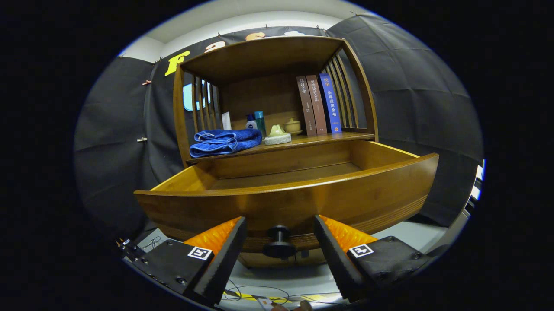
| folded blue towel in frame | Yep |
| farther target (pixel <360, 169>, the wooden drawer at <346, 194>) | Pixel <360, 169> |
